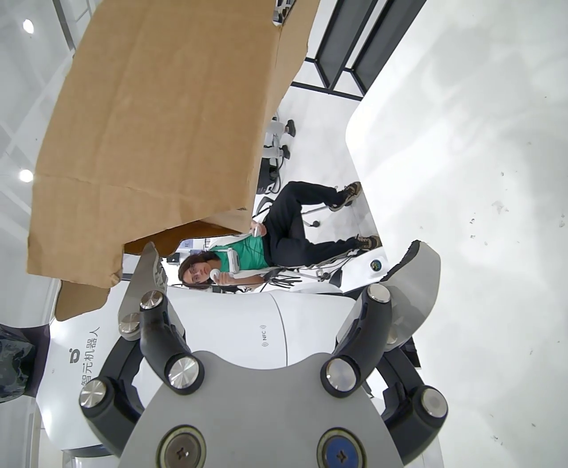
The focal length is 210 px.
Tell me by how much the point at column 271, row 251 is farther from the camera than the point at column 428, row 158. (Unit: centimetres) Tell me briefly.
96.9 cm, approximately.

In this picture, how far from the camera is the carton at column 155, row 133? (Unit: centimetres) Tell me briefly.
Somewhere near 9.6 cm.

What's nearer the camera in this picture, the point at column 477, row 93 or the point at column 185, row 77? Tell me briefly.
The point at column 185, row 77 is closer.

